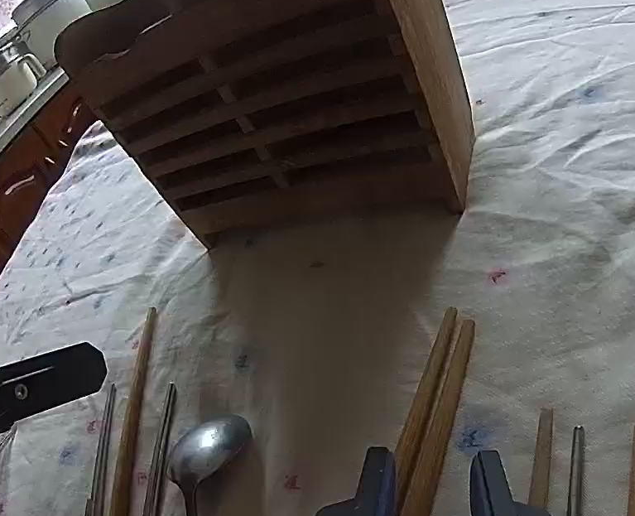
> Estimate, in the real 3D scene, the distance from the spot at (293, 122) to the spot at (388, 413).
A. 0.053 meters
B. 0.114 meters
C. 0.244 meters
B. 0.114 meters
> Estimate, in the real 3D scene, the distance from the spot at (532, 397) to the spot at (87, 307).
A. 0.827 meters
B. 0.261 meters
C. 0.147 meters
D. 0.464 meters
B. 0.261 meters
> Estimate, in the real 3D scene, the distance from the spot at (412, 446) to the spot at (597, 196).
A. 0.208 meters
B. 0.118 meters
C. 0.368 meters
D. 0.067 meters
B. 0.118 meters
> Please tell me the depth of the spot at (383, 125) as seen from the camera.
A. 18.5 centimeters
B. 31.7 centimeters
A. 18.5 centimeters
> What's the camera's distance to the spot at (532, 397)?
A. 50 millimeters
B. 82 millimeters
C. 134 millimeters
C. 134 millimeters
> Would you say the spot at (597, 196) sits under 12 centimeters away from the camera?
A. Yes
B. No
B. No
